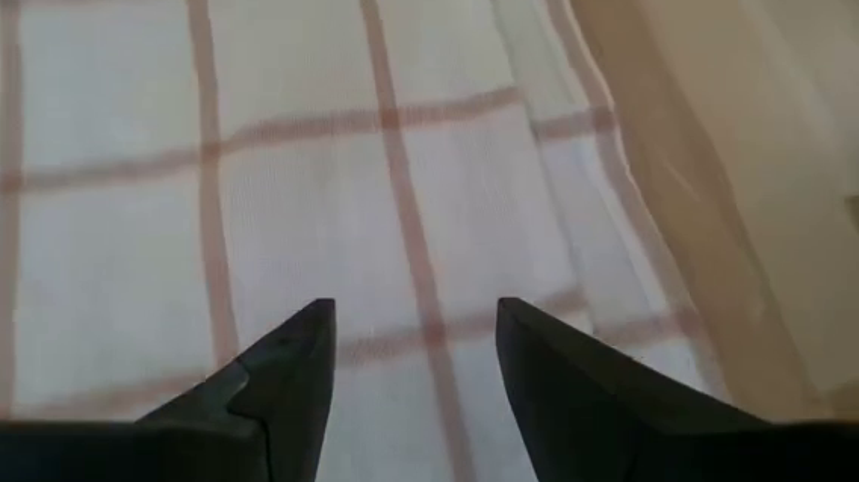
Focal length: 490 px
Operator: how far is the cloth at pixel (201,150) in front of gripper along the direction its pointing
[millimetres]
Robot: Approx. 58 millimetres.
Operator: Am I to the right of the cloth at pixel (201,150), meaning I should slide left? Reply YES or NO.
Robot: YES.
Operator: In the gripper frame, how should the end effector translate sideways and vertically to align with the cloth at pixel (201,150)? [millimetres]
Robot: 65 millimetres left; 30 millimetres up.
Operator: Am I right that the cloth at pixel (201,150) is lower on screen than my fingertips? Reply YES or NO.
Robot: NO.
